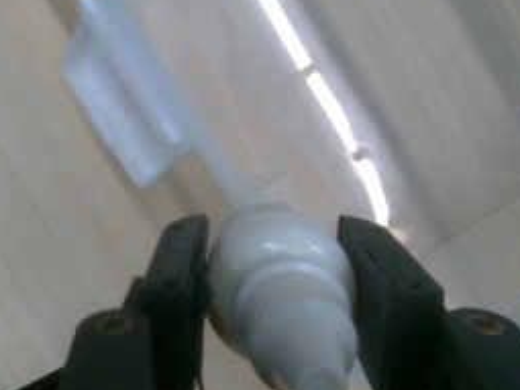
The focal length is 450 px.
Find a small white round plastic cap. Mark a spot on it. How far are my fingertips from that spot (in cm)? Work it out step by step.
Where the fingertips would meet: at (264, 246), depth ≈ 11.2 cm
Small white round plastic cap: at (294, 323), depth ≈ 6.9 cm
Forward = object depth - fingertip depth = 6.9 - 11.2 = -4.3 cm
Right of the fingertips ≈ 0.1 cm
Down from the fingertips ≈ 1.0 cm
Straight-line distance = sqrt(forward^2 + right^2 + down^2) = sqrt((-4.3)^2 + 0.1^2 + 1.0^2) = 4.4 cm
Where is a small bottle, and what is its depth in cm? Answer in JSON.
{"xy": [280, 276], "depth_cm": 7.7}
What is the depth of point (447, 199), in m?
0.264
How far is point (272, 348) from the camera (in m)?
0.070
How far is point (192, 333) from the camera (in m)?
0.077
